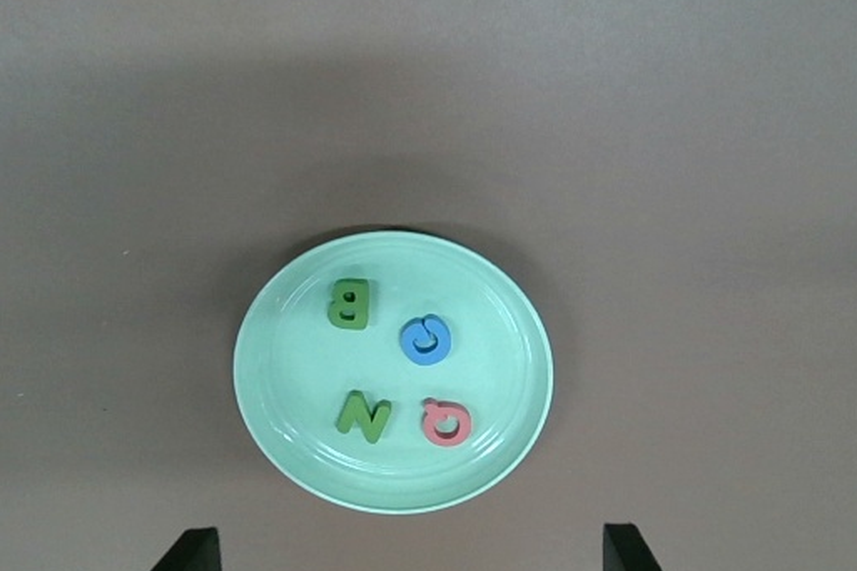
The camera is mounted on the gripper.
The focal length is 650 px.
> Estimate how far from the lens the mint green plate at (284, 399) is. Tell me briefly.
Measured from the camera, the mint green plate at (284, 399) is 42.5 centimeters away.
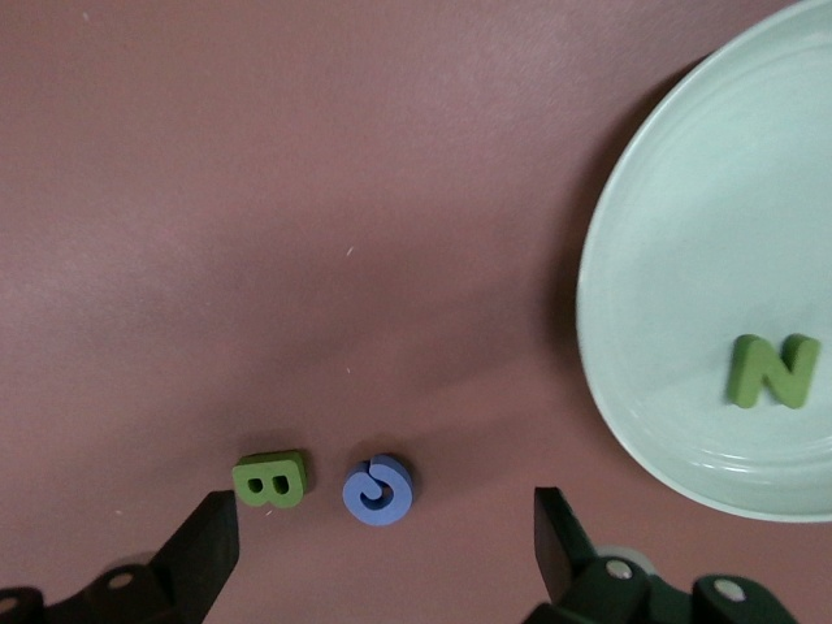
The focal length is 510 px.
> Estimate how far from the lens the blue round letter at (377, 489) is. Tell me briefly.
Measured from the camera, the blue round letter at (377, 489) is 22.8 centimeters away.
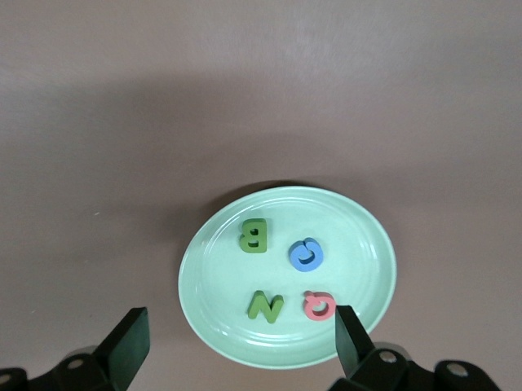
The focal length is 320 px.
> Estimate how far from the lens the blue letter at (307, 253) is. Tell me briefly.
Measured from the camera, the blue letter at (307, 253) is 29.3 centimeters away.
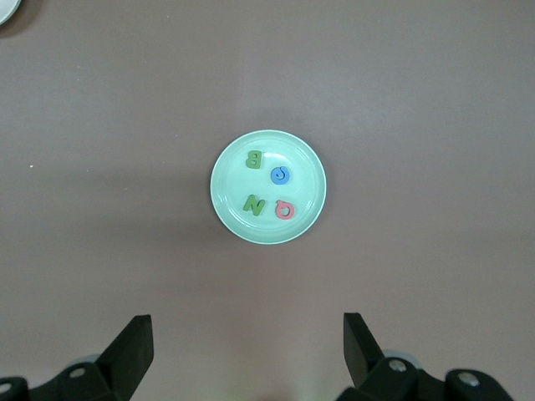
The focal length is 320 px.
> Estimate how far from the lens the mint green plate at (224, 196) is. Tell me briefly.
Measured from the camera, the mint green plate at (224, 196) is 57.1 centimeters away.
